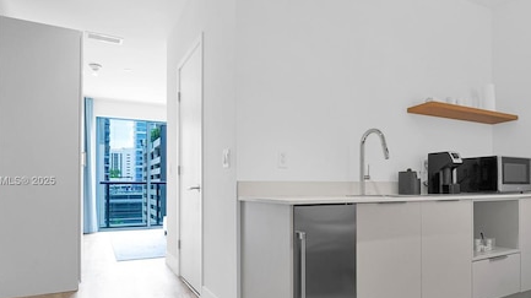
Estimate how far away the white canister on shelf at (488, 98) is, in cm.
322.7
